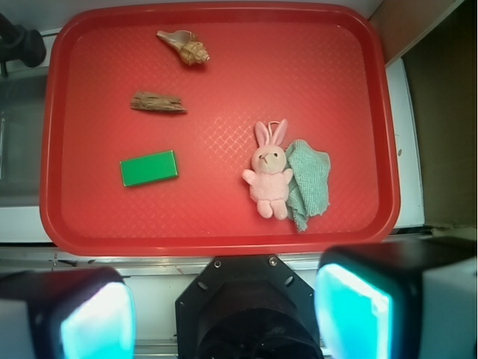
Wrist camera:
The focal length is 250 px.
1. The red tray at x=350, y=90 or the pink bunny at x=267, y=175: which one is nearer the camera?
the pink bunny
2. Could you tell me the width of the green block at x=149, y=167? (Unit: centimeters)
~3.0 centimeters
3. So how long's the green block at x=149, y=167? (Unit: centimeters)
~6.1 centimeters
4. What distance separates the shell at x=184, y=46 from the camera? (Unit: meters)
~0.271 meters
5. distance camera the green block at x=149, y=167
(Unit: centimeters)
~27.2 centimeters
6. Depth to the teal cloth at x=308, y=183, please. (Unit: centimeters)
~25.1 centimeters
